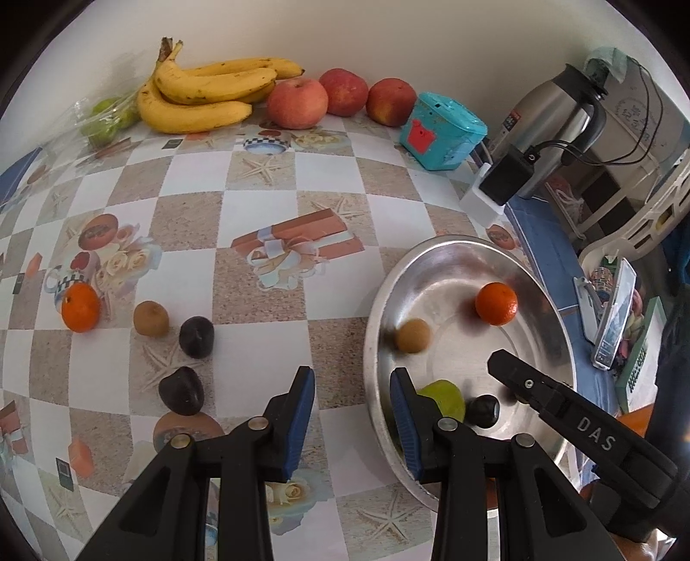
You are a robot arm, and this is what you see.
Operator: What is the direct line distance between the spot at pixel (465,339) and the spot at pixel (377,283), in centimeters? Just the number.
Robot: 9.2
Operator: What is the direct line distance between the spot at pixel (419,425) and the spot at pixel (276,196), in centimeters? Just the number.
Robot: 21.6
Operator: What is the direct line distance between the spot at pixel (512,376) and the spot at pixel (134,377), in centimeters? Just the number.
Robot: 25.0
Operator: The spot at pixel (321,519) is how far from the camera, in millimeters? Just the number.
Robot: 131
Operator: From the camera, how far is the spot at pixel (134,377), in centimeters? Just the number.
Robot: 13.3
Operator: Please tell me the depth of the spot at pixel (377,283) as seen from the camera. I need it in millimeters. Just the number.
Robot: 212
